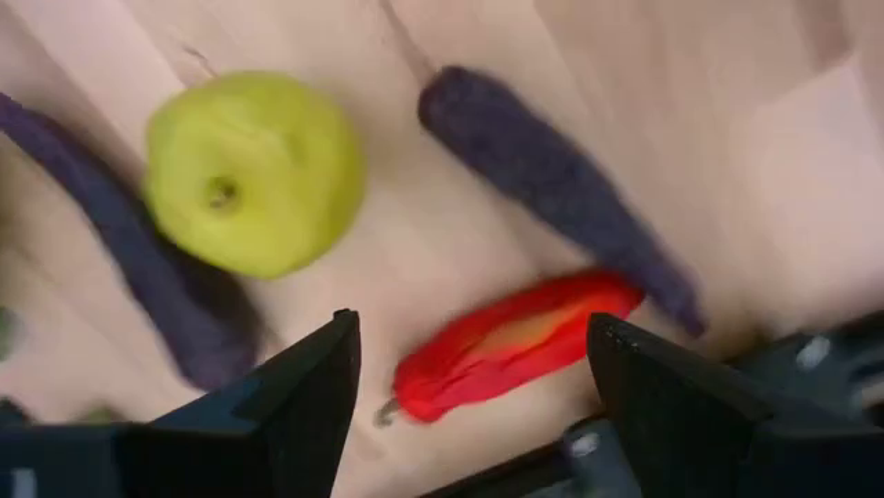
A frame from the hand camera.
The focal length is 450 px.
If this photo were mirrored left-to-right, would the green apple then appear to the left of the red pepper at (517, 339)? Answer in JSON.
Answer: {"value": "no"}
Seen from the camera, does reaching the green apple from its right put the hand between the red pepper at (517, 339) and the green apple? Answer in JSON.
Answer: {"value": "yes"}
With a gradient filter shading the lower part of the frame, which of the red pepper at (517, 339) or the green apple receives heavier shading? Answer in JSON.
Answer: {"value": "the red pepper"}
